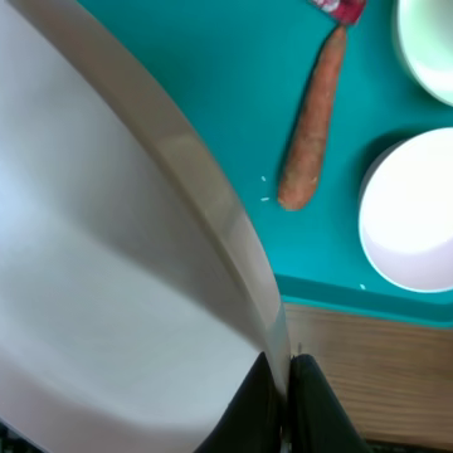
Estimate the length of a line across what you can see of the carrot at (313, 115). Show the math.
True size ≈ 12.3 cm
Edge pixels: (292, 209), (332, 32)
Apparent size = √((332 − 292)² + (209 − 32)²) = 181 px
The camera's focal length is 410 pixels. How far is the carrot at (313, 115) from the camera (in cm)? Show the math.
Distance from the camera = focal length × true size ÷ apparent size = 410 × 12.3 ÷ 181 = 27.9 cm
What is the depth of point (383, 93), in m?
0.30
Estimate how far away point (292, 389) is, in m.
0.08
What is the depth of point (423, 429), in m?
0.41
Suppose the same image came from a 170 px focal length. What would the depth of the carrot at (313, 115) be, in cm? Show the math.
Distance from the camera = focal length × true size ÷ apparent size = 170 × 12.3 ÷ 181 = 11.6 cm
